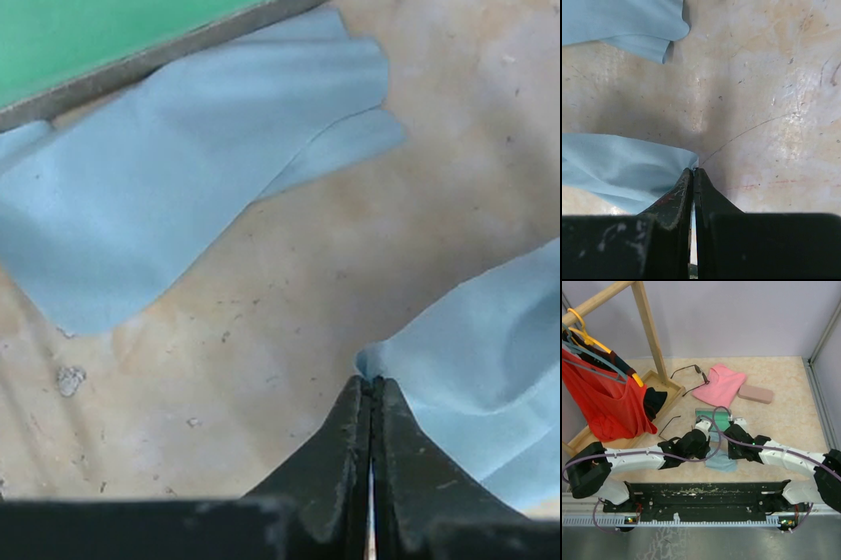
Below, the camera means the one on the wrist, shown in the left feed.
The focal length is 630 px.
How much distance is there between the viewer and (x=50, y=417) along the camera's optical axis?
19.6 cm

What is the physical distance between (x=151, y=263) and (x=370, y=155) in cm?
7.4

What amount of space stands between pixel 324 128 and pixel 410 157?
0.108 feet

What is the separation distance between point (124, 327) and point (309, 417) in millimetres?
64

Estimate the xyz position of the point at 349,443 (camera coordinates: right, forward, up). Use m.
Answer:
(0.011, 0.100, -0.027)

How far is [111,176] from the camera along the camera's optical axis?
0.622ft

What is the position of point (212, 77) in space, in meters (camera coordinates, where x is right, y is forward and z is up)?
(-0.020, 0.197, 0.061)

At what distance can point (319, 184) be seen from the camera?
205 mm

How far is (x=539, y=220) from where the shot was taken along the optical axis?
210 millimetres

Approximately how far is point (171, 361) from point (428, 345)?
8.7cm

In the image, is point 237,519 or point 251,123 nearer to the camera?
point 237,519

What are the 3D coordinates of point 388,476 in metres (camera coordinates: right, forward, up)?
(0.015, 0.086, -0.028)

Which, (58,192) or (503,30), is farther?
(503,30)

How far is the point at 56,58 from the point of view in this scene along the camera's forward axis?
198 millimetres

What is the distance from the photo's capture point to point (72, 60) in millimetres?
198

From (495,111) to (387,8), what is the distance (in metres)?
0.050

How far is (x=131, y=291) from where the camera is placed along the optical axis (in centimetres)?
18.6

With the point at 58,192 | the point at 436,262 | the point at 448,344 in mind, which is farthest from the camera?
the point at 436,262

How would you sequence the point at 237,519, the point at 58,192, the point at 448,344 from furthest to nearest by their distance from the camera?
the point at 58,192 → the point at 448,344 → the point at 237,519

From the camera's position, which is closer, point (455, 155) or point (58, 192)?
point (58, 192)

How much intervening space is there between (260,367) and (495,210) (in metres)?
0.096

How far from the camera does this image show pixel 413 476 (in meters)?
0.085

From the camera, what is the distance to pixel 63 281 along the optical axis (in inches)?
6.96
